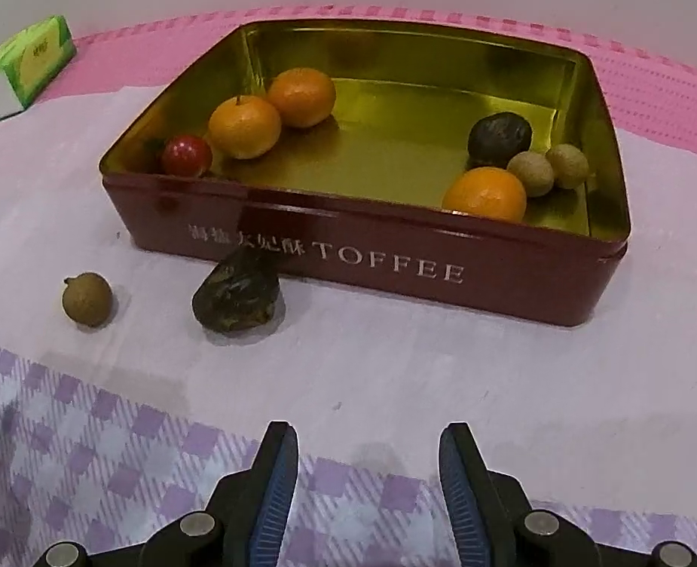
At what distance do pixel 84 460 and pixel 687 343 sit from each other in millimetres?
270

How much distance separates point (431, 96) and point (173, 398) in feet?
0.803

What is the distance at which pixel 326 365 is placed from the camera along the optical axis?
18.1cm

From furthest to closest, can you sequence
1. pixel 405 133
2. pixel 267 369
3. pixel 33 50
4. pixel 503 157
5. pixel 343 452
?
1. pixel 33 50
2. pixel 405 133
3. pixel 503 157
4. pixel 267 369
5. pixel 343 452

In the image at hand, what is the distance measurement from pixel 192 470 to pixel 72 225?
180 millimetres

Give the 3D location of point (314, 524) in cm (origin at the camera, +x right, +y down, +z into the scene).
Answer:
(-1.2, 8.2, 14.3)

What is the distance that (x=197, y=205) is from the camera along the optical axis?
18.8cm

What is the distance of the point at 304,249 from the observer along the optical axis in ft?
0.628

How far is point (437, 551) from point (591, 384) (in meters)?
0.089

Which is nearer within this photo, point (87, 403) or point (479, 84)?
point (87, 403)

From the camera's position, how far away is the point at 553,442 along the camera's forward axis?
0.153m

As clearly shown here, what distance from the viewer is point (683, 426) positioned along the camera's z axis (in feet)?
0.486

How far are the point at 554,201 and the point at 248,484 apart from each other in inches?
8.20

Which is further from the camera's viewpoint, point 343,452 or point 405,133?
point 405,133

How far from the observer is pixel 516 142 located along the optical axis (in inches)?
8.88

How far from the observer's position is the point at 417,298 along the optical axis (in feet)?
0.644

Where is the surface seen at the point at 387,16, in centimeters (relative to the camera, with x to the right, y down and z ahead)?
(3.4, -25.1, 38.4)

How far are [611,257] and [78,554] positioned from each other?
6.98 inches

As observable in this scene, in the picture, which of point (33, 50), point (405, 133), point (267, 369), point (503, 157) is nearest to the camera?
point (267, 369)

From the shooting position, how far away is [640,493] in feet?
0.443

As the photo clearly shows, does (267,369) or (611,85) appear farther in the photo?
(611,85)

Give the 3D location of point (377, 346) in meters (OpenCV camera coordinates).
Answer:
(0.011, 0.025, 0.184)

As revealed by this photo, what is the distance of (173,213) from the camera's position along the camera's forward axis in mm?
197
